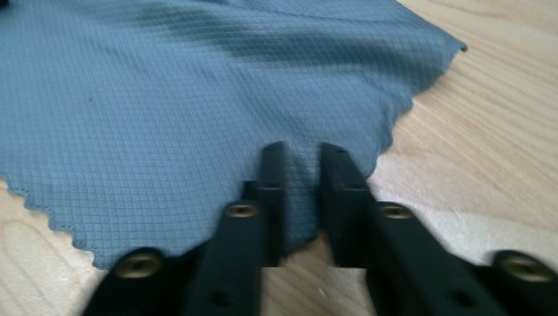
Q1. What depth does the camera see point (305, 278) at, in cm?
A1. 10.0 cm.

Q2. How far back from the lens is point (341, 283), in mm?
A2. 99 mm.

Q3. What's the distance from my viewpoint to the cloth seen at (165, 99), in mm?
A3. 123 mm.

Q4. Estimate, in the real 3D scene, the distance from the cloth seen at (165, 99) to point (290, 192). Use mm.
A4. 70 mm.

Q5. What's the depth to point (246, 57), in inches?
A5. 5.3 in.

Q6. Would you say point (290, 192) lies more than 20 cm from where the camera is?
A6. No.

